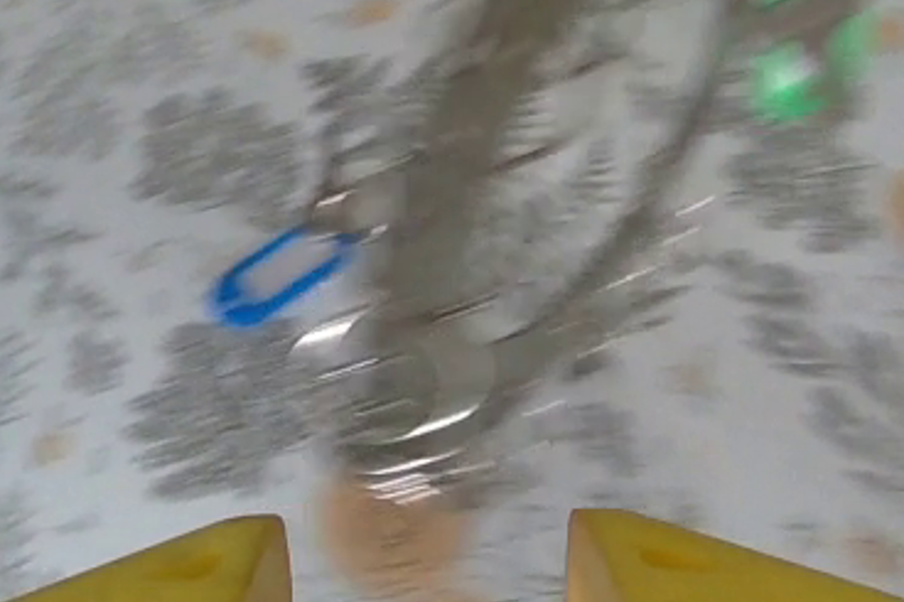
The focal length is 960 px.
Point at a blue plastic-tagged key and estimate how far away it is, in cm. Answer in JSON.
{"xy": [303, 256], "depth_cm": 30.4}
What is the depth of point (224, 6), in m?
0.38
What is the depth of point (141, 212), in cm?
32.2
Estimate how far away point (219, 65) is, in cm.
35.8
